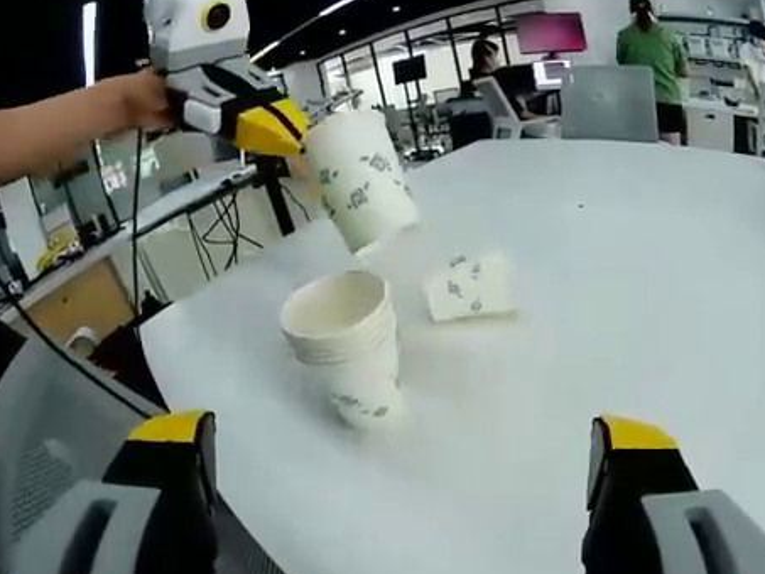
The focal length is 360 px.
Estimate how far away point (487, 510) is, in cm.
16.9
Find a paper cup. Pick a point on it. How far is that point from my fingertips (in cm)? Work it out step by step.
Where the fingertips would meet: at (430, 393), depth ≈ 12.8 cm
Paper cup: at (472, 287), depth ≈ 34.9 cm
Ahead = object depth - fingertip depth = 34.9 - 12.8 = 22.1 cm
Right of the fingertips ≈ 6.0 cm
Down from the fingertips ≈ -1.6 cm
Straight-line distance = √(ahead² + right² + down²) = √(22.1² + 6.0² + (-1.6)²) = 23.0 cm
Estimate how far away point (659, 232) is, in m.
0.409
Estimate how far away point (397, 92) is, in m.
5.373
